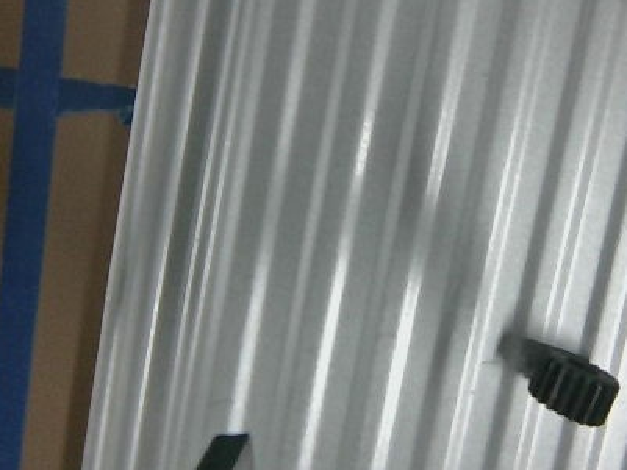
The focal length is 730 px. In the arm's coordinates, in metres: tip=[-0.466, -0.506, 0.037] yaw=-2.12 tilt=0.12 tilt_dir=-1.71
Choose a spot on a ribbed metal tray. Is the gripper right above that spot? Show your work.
Ribbed metal tray: at (487, 81)
Where the gripper would land: (444, 388)
Gap right in the picture ~ 0.012 m
Gap up in the picture ~ 0.082 m
Picture right, in the arm's axes = (cos(yaw), sin(yaw)) = (cos(-2.12), sin(-2.12)) = (-0.522, -0.853)
Picture up, in the arm's axes = (-sin(yaw), cos(yaw)) = (0.853, -0.522)
Move = gap right * picture right + gap up * picture up = 0.012 * (-0.522, -0.853) + 0.082 * (0.853, -0.522) = (0.064, -0.053) m
New position = tip + move = (-0.466, -0.506) + (0.064, -0.053) = (-0.402, -0.559) m
Length of the move = sqrt(0.064**2 + (-0.053)**2) = 0.083 m
Lined up (within 0.02 m)? 0.083 >= 0.02, so no
